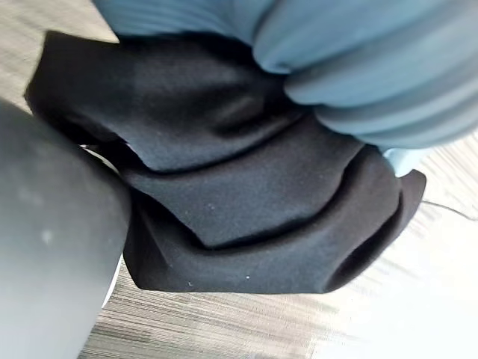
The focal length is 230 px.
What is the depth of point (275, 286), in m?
0.087
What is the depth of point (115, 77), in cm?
6.6
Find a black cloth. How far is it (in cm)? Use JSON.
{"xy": [256, 200], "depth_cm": 7.4}
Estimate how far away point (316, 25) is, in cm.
5.1
